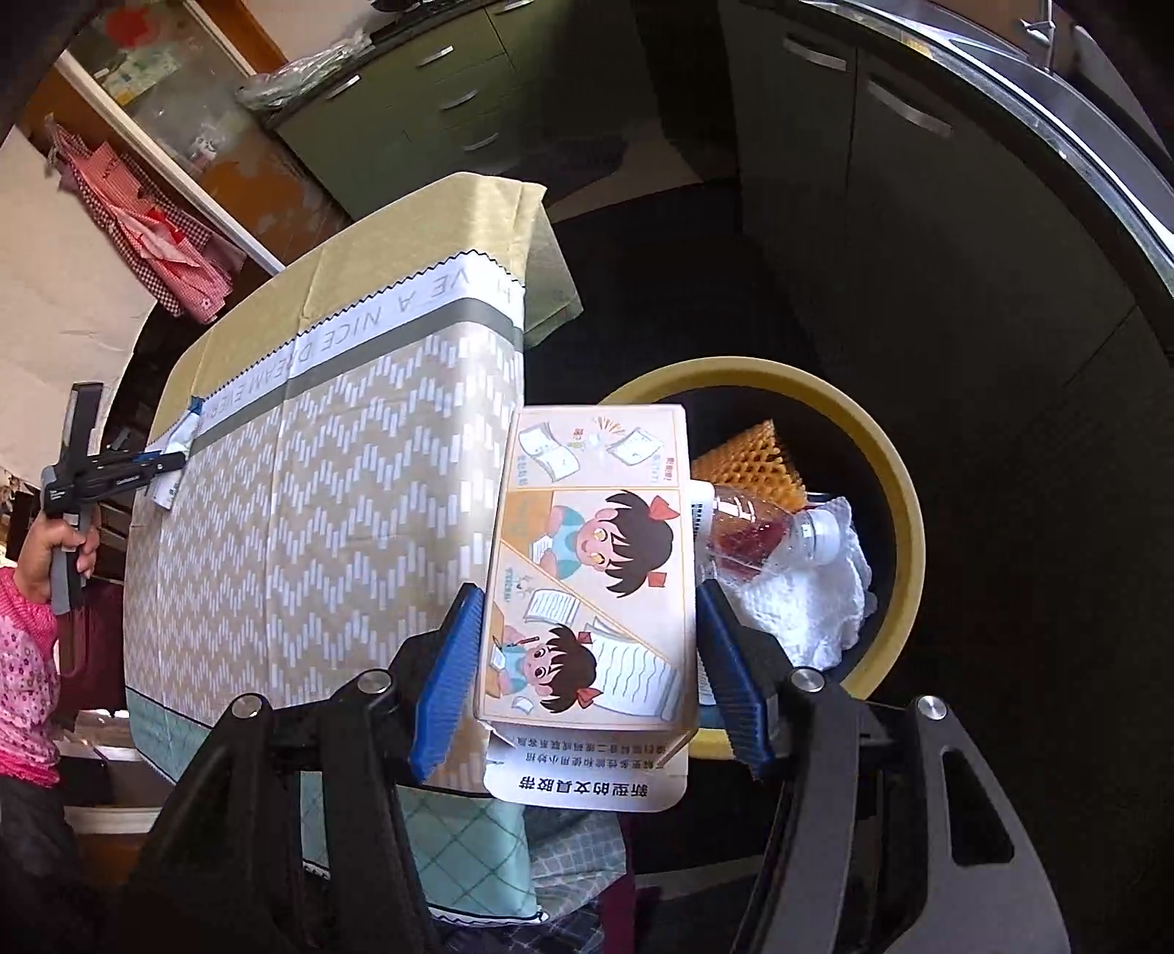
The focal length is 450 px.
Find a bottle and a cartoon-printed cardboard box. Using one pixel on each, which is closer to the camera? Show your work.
Bottle: pixel (748, 534), depth ≈ 21.9 cm
Cartoon-printed cardboard box: pixel (588, 657), depth ≈ 10.7 cm
Compare the depths: 10.7 < 21.9
Answer: cartoon-printed cardboard box
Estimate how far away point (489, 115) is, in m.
1.250
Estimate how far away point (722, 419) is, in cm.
29.0
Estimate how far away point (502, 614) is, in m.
0.111
